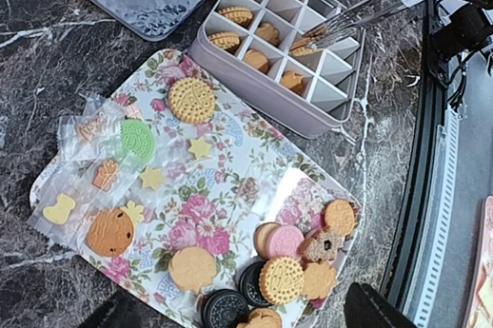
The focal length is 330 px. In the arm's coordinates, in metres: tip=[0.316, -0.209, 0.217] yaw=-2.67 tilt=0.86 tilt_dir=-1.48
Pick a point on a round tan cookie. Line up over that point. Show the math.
Round tan cookie: pixel (192, 269)
Where the gripper would land: (152, 270)
Error right in the image: about 0.033 m
Error up in the image: about 0.002 m
Image right, in the arm's axes = (cos(yaw), sin(yaw)) = (cos(-2.67), sin(-2.67)) = (-0.891, -0.454)
Image up, in the arm's axes = (-sin(yaw), cos(yaw)) = (0.454, -0.891)
Move = error right * image right + error up * image up = 0.033 * (-0.891, -0.454) + 0.002 * (0.454, -0.891) = (-0.028, -0.017) m
Goal = tip + move = (0.316, -0.209) + (-0.028, -0.017) = (0.288, -0.226) m
Length of the move = sqrt((-0.028)^2 + (-0.017)^2) = 0.033 m
Lined up already (within 0.02 m)? 0.033 >= 0.02, so no
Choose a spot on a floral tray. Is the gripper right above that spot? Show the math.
Floral tray: pixel (258, 179)
Where the gripper would land: (152, 270)
Error right in the image: about 0.104 m
Error up in the image: about 0.091 m
Image right, in the arm's axes = (cos(yaw), sin(yaw)) = (cos(-2.67), sin(-2.67)) = (-0.891, -0.454)
Image up, in the arm's axes = (-sin(yaw), cos(yaw)) = (0.454, -0.891)
Move = error right * image right + error up * image up = 0.104 * (-0.891, -0.454) + 0.091 * (0.454, -0.891) = (-0.051, -0.128) m
Goal = tip + move = (0.316, -0.209) + (-0.051, -0.128) = (0.265, -0.337) m
Length of the move = sqrt((-0.051)^2 + (-0.128)^2) = 0.138 m
Lined up (within 0.02 m)? 0.138 >= 0.02, so no
